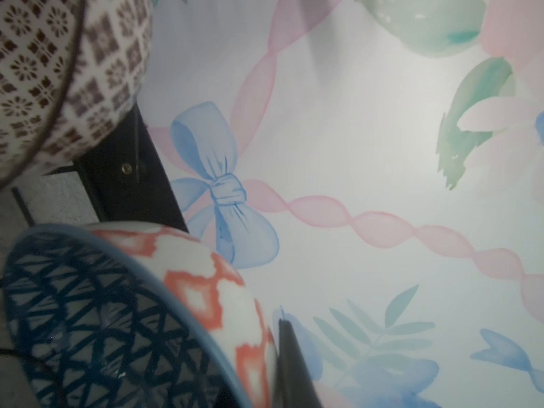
depth check: the point at [506, 41] vs the point at [487, 257], which is farther
(1) the point at [487, 257]
(2) the point at [506, 41]
(1)
Seen from the camera, which is farther off, the point at [143, 209] or the point at [232, 61]?
(1) the point at [232, 61]
(2) the point at [143, 209]
(1)
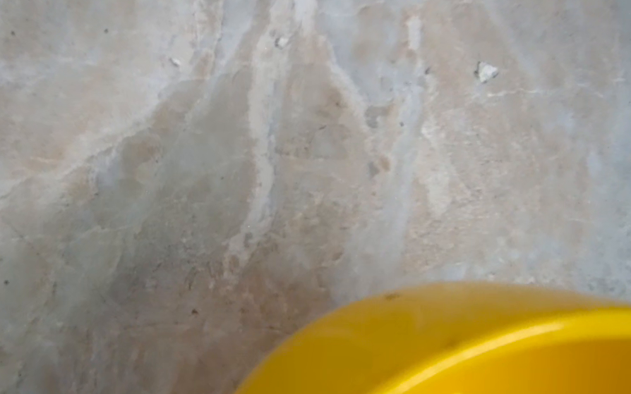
depth check: the point at [331, 132] vs the point at [68, 56], which is farther
(1) the point at [331, 132]
(2) the point at [68, 56]
(1)
Seen from the camera, which is farther off, the point at [257, 318] or the point at [623, 321]?
(1) the point at [623, 321]
(2) the point at [257, 318]
(2)
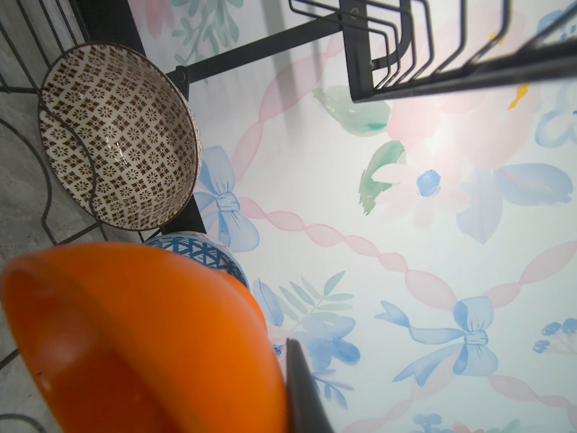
depth check: the point at [436, 364] vs the point at [471, 253], which is farther
(1) the point at [471, 253]
(2) the point at [436, 364]
(2)
Seen from the camera, which is farther off, the point at [369, 22] or the point at [469, 420]?
(1) the point at [369, 22]
(2) the point at [469, 420]
(2)
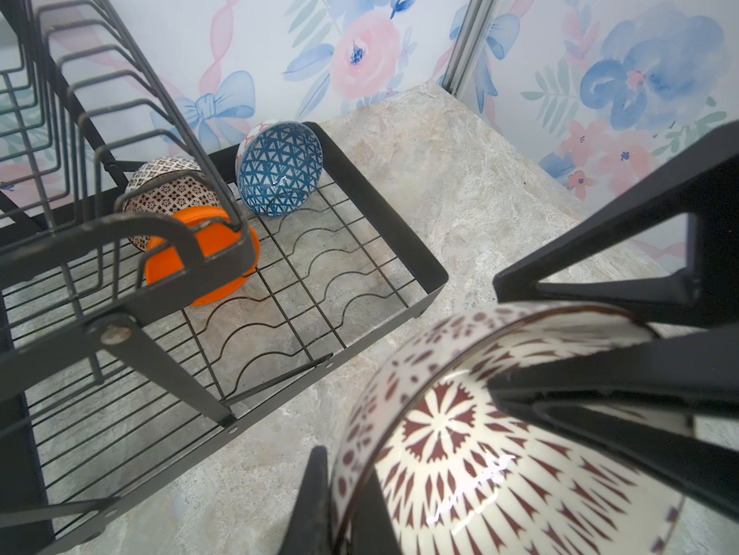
depth check: the point at [417, 272] vs the point at [458, 144], which is farther
(1) the point at [458, 144]
(2) the point at [417, 272]
(1)
Seen from the camera, which is farther off, the point at [76, 327] or the point at [263, 221]?
(1) the point at [263, 221]
(2) the point at [76, 327]
(1)
